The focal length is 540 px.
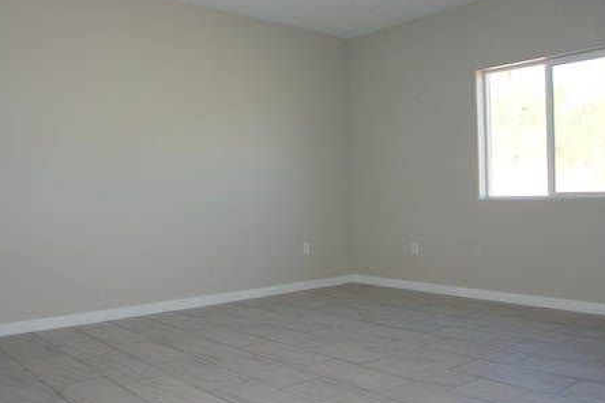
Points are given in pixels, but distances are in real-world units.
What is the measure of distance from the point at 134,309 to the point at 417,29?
3944 mm

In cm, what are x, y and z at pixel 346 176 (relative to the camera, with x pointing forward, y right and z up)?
(635, 51, 30)

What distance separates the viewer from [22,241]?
394cm

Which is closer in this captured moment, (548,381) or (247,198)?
(548,381)

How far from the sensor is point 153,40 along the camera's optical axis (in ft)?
15.3

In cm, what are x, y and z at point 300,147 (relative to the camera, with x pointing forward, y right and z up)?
(586, -3, 59)

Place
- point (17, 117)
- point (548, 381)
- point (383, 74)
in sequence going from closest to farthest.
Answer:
1. point (548, 381)
2. point (17, 117)
3. point (383, 74)

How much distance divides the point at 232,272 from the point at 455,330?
218 cm

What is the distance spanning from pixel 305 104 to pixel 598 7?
2.81 metres

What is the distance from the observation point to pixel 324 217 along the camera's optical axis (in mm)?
6087

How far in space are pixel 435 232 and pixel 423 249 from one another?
9.4 inches

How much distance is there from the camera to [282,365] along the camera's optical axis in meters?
3.16

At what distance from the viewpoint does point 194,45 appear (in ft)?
16.3

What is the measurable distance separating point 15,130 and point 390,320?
127 inches

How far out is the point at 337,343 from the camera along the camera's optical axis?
3650mm

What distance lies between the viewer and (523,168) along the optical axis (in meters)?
5.05

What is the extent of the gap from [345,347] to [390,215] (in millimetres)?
2649

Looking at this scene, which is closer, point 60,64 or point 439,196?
point 60,64

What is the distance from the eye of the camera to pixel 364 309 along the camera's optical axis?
4.76 meters

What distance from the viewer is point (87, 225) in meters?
4.27

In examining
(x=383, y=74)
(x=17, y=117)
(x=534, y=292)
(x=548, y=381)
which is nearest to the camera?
(x=548, y=381)

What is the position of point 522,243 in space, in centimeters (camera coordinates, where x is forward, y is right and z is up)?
(492, 194, -37)

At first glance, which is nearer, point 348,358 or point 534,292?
point 348,358
